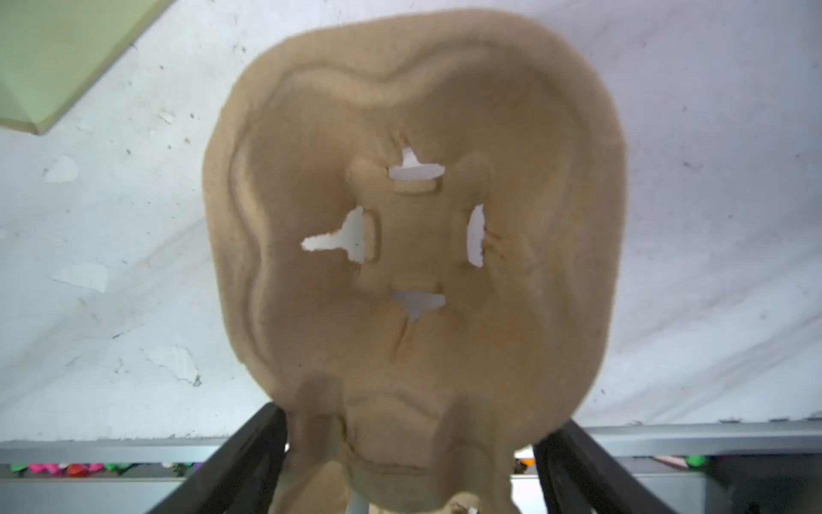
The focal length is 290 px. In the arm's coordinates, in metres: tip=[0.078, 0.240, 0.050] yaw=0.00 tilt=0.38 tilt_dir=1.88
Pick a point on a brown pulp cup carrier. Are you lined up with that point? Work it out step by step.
Brown pulp cup carrier: pixel (403, 67)
Where the gripper would land: (413, 358)
Error right in the picture ≈ 0.003 m
Error up in the picture ≈ 0.089 m
Picture right, in the arm's axes = (cos(yaw), sin(yaw)) = (cos(0.00), sin(0.00)) = (1.000, 0.000)
Picture up, in the arm's axes = (-sin(yaw), cos(yaw)) = (0.000, 1.000)
Move = error right * picture right + error up * picture up = 0.003 * (1.000, 0.000) + 0.089 * (0.000, 1.000) = (0.003, 0.089) m
Target = tip + move = (0.078, 0.240) + (0.003, 0.089) = (0.081, 0.329) m
Distance to move = sqrt(0.003^2 + 0.089^2) = 0.089 m
Lined up (within 0.02 m)? 0.089 >= 0.02, so no
